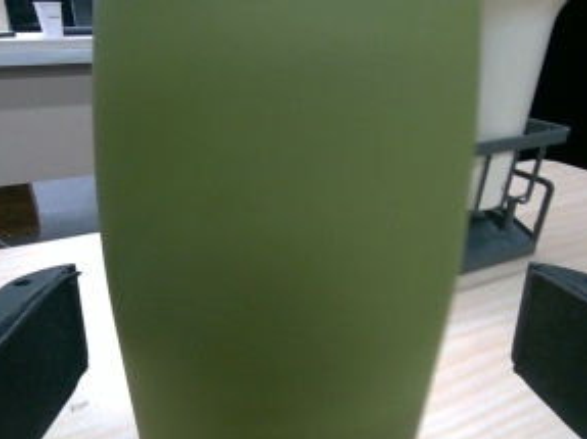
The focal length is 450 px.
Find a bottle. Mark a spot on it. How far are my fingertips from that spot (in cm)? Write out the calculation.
Where the fingertips would meet: at (301, 274), depth: about 11.4 cm
Bottle: at (281, 235), depth: about 6.3 cm
Ahead = object depth - fingertip depth = 6.3 - 11.4 = -5.1 cm
Right of the fingertips: about -0.7 cm
Down from the fingertips: about -0.9 cm
Straight-line distance = sqrt(ahead^2 + right^2 + down^2) = sqrt((-5.1)^2 + (-0.7)^2 + (-0.9)^2) = 5.2 cm
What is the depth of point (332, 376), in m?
0.076
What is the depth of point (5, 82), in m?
1.248
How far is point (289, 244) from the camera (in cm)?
6.4
